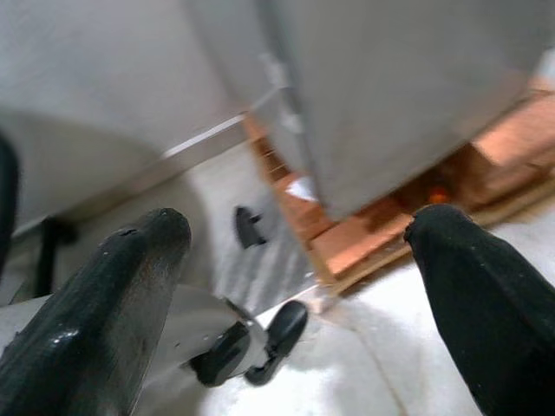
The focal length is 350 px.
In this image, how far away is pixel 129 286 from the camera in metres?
0.068

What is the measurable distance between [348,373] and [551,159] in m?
0.589

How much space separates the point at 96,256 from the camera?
0.239ft

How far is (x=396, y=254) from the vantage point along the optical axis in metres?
0.742

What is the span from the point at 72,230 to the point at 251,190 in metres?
0.542

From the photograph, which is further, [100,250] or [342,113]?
[342,113]

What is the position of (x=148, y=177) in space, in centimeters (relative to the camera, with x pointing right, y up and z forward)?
(-36.7, 7.6, 101.5)

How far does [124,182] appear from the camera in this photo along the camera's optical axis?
0.996 meters

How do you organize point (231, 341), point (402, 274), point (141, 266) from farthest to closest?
point (402, 274) > point (231, 341) > point (141, 266)

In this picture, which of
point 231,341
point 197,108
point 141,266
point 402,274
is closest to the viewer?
point 141,266

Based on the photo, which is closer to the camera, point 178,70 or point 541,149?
point 541,149

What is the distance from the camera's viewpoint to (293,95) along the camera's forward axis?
364 mm

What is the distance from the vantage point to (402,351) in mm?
701

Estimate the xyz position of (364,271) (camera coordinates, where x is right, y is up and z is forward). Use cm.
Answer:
(18.6, -14.4, 74.5)

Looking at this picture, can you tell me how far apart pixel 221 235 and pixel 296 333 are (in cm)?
33.8

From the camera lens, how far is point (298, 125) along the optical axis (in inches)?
16.24

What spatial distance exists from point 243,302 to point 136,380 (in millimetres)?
783

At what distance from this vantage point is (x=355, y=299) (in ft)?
2.514

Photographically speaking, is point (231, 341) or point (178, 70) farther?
point (178, 70)

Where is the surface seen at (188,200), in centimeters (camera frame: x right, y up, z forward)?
(-24.7, 0.9, 99.2)

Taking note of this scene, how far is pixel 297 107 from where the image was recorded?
38.3cm

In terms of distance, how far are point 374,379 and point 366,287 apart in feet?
0.595

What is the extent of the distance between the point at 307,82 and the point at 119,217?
0.836 m
